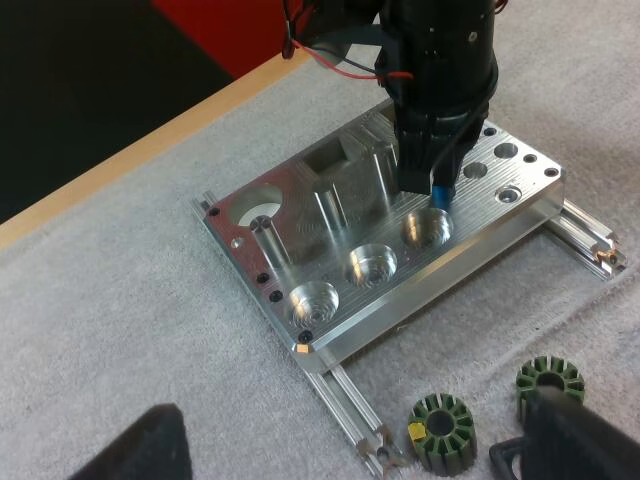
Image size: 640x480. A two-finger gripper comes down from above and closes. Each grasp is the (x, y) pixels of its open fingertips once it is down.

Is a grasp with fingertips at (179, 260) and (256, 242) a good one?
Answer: No

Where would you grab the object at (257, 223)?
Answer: [[250, 261], [296, 238]]

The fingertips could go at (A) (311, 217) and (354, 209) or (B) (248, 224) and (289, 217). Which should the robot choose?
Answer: A

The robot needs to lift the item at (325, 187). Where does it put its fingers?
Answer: [[309, 221], [355, 204]]

